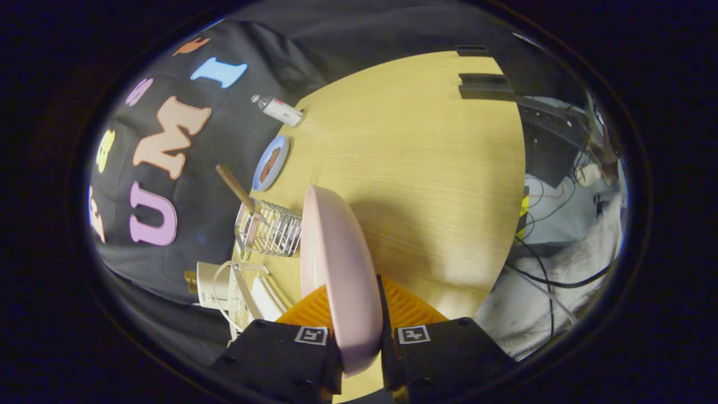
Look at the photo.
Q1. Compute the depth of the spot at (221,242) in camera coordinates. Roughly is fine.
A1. The camera is 0.71 m from the spot at (221,242).

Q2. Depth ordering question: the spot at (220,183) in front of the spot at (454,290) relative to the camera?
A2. no

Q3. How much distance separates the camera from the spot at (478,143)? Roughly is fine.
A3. 0.14 m.

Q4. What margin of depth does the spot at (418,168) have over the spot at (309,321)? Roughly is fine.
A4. About 0.11 m further away.

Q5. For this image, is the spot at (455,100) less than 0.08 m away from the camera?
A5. no

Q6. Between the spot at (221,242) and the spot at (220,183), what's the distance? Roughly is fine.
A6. About 0.34 m, straight-line.

